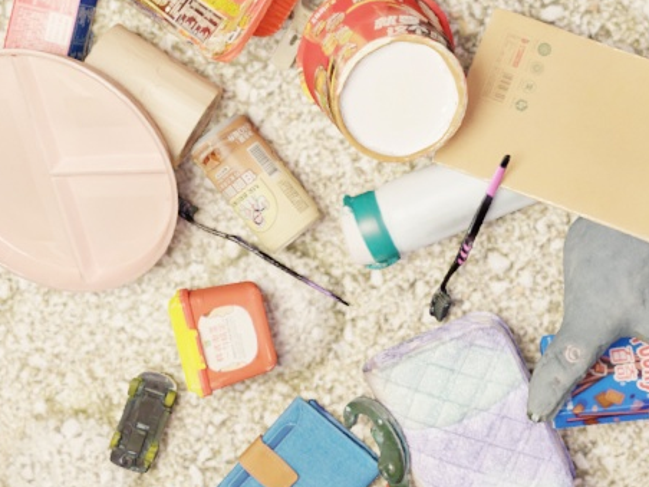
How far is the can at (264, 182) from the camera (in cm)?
113.4
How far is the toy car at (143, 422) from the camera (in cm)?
116.2
